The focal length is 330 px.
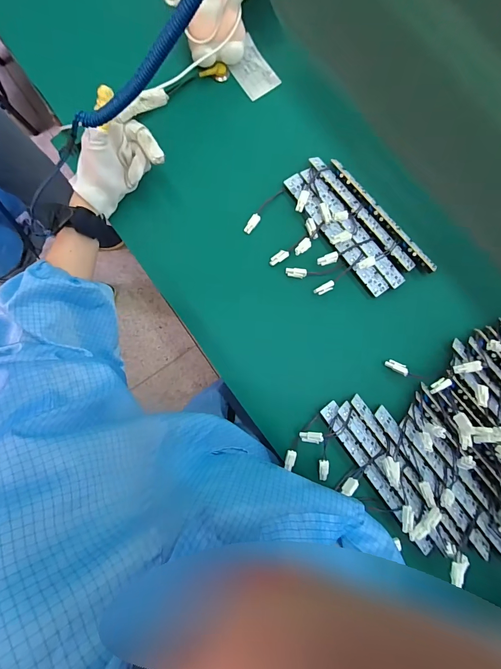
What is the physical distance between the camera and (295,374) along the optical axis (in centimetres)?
41.2

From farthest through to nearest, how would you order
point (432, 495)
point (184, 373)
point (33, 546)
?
point (184, 373), point (432, 495), point (33, 546)

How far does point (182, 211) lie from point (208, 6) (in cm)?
24.4

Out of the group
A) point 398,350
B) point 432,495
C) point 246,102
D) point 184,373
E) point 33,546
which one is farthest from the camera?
point 184,373

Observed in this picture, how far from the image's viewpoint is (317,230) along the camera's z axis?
0.43 metres

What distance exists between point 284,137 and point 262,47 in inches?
5.60

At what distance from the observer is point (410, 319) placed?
0.42 metres

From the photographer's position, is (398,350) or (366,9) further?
(366,9)

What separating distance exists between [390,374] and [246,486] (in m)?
0.23

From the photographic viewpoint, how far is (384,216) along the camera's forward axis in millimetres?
423

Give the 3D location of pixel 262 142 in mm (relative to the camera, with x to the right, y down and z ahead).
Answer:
(17, -265, 457)

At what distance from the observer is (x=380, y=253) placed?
420mm

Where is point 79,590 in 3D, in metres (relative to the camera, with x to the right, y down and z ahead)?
(-0.109, 0.163, 0.210)

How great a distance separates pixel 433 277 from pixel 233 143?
32.1cm

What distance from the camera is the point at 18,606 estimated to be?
0.19 metres

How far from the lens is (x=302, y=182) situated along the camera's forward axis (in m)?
0.43

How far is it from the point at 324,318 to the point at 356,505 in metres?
0.21

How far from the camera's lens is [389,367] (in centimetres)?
40.4

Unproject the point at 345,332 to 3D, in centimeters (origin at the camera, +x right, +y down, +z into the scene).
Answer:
(11.9, -0.3, 41.6)

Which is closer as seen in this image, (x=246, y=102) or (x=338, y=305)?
(x=338, y=305)

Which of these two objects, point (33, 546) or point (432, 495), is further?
point (432, 495)

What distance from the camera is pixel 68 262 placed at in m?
0.39

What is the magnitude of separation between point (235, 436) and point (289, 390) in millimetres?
87
